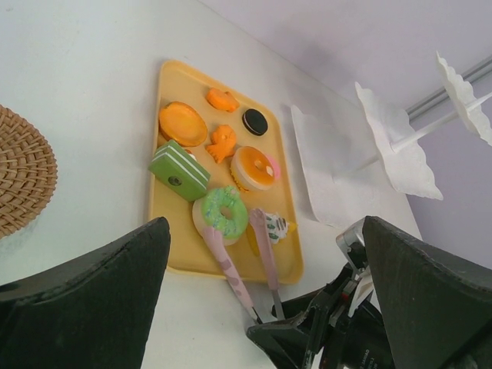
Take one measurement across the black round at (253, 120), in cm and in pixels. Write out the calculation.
True size ≈ 4.6 cm
Endpoints: (245, 112), (265, 132)
Apparent size = √((265 − 245)² + (132 − 112)²) = 28 px
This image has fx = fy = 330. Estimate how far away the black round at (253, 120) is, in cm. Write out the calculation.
Distance from the camera = focal length × true size / apparent size = 330 × 4.6 / 28 = 54.2 cm
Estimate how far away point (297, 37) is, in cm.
71.3
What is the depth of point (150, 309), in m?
0.124
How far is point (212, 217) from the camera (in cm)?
36.2
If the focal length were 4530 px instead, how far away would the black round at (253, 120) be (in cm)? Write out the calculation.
Distance from the camera = focal length × true size / apparent size = 4530 × 4.6 / 28 = 744.2 cm
